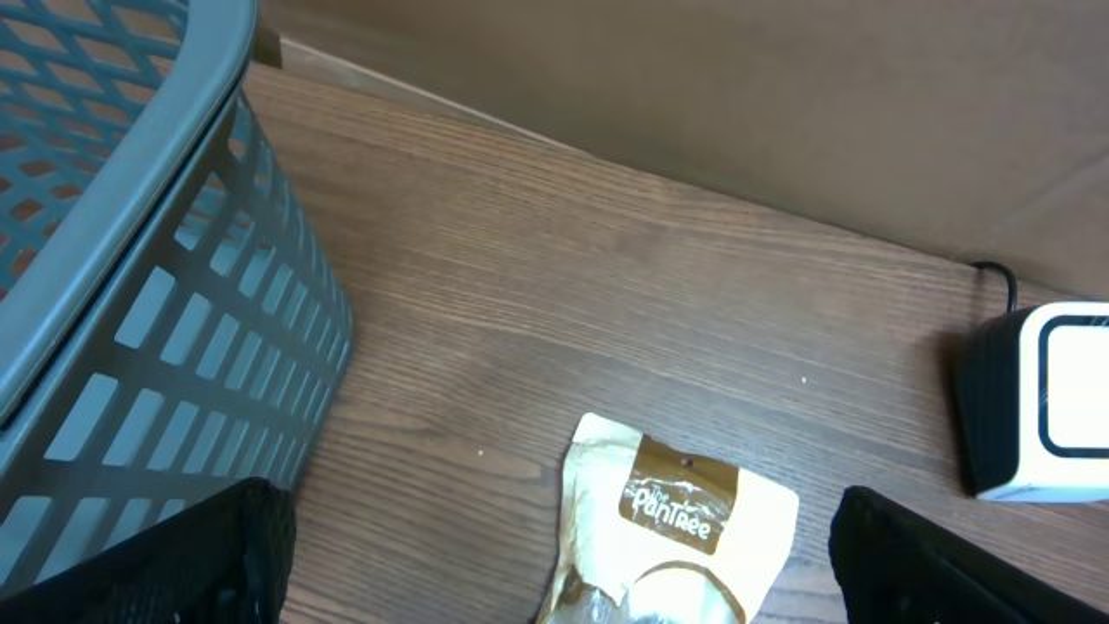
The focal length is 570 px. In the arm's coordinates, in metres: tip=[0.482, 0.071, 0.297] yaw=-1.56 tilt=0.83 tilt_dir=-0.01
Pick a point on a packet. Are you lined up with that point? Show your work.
Packet: pixel (676, 526)
Going straight down, the gripper lands at: (538, 530)
Gap right in the image ≈ 0.087 m
Gap up in the image ≈ 0.003 m
Image right, in the arm's axes = (cos(yaw), sin(yaw)) = (cos(-1.56), sin(-1.56)) = (0.011, -1.000)
Image up, in the arm's axes = (-sin(yaw), cos(yaw)) = (1.000, 0.011)
Move = gap right · image right + gap up · image up = 0.087 · (0.011, -1.000) + 0.003 · (1.000, 0.011) = (0.004, -0.087) m
New position = tip + move = (0.482, 0.071) + (0.004, -0.087) = (0.486, -0.016) m
Length of the move = √(0.004² + (-0.087)²) = 0.087 m
Lined up (within 0.02 m)? 0.087 ≥ 0.02, so no
